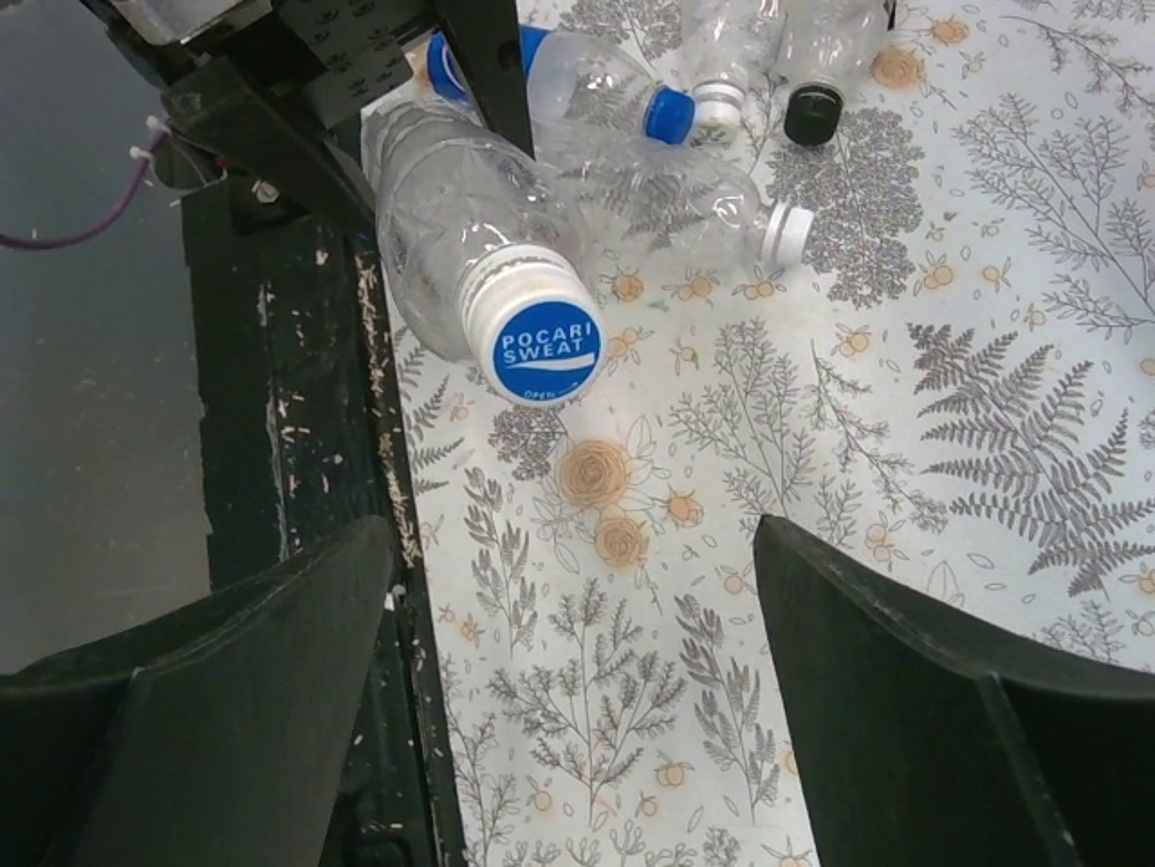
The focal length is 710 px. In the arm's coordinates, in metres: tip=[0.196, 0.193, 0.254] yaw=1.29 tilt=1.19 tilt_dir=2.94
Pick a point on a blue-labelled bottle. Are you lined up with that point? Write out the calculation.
Blue-labelled bottle: pixel (482, 251)
Spot straight below the gripper: (669, 614)
Gap right in the picture ≈ -0.020 m
Gap up in the picture ≈ 0.065 m
Picture right, in the arm's axes = (cos(yaw), sin(yaw)) = (cos(1.29), sin(1.29)) = (0.277, 0.961)
Picture up, in the arm's axes = (-sin(yaw), cos(yaw)) = (-0.961, 0.277)
Move = gap right × picture right + gap up × picture up = -0.020 × (0.277, 0.961) + 0.065 × (-0.961, 0.277) = (-0.068, -0.001) m
New position = tip + move = (0.196, 0.193) + (-0.068, -0.001) = (0.128, 0.192) m
Length of the move = √((-0.068)² + (-0.001)²) = 0.068 m
Lined up (within 0.02 m)? 0.068 ≥ 0.02, so no
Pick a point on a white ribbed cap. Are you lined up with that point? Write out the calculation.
White ribbed cap: pixel (719, 100)
Spot straight below the gripper: (669, 614)
Gap right in the picture ≈ 0.045 m
Gap up in the picture ≈ 0.295 m
Picture right, in the arm's axes = (cos(yaw), sin(yaw)) = (cos(1.29), sin(1.29)) = (0.277, 0.961)
Picture up, in the arm's axes = (-sin(yaw), cos(yaw)) = (-0.961, 0.277)
Move = gap right × picture right + gap up × picture up = 0.045 × (0.277, 0.961) + 0.295 × (-0.961, 0.277) = (-0.271, 0.125) m
New position = tip + move = (0.196, 0.193) + (-0.271, 0.125) = (-0.075, 0.318) m
Length of the move = √((-0.271)² + 0.125²) = 0.298 m
Lined up (within 0.02 m)? 0.298 ≥ 0.02, so no
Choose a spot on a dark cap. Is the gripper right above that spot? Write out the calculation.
Dark cap: pixel (816, 103)
Spot straight below the gripper: (669, 614)
Gap right in the picture ≈ 0.097 m
Gap up in the picture ≈ 0.274 m
Picture right, in the arm's axes = (cos(yaw), sin(yaw)) = (cos(1.29), sin(1.29)) = (0.277, 0.961)
Picture up, in the arm's axes = (-sin(yaw), cos(yaw)) = (-0.961, 0.277)
Move = gap right × picture right + gap up × picture up = 0.097 × (0.277, 0.961) + 0.274 × (-0.961, 0.277) = (-0.236, 0.169) m
New position = tip + move = (0.196, 0.193) + (-0.236, 0.169) = (-0.040, 0.362) m
Length of the move = √((-0.236)² + 0.169²) = 0.290 m
Lined up (within 0.02 m)? 0.290 ≥ 0.02, so no
